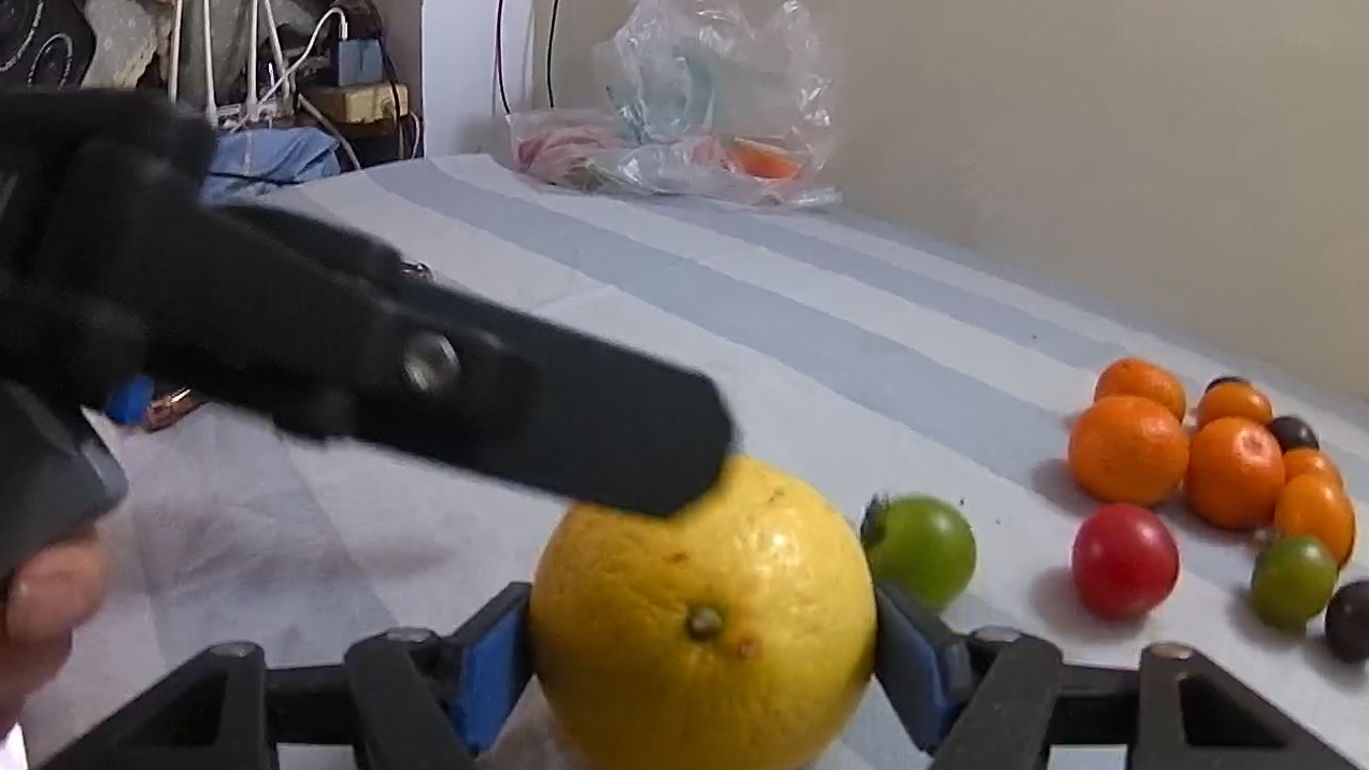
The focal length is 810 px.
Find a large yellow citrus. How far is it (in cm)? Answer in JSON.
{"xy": [704, 649], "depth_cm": 10.5}
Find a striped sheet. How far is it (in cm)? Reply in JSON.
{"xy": [871, 357], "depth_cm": 33.4}
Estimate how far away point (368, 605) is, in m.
0.19
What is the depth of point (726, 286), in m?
0.41
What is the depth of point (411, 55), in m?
0.79
